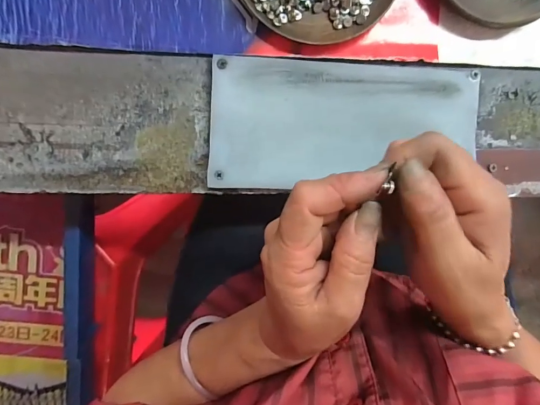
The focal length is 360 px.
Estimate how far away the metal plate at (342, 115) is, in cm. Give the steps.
Endpoints: (210, 120), (477, 132)
Physical size ≈ 19.5 cm
Size in pixels = √((477 − 210)² + (132 − 120)²) = 267 px
Distance = focal length × physical size ÷ size in pixels = 360 × 19.5 ÷ 267 = 26.3 cm
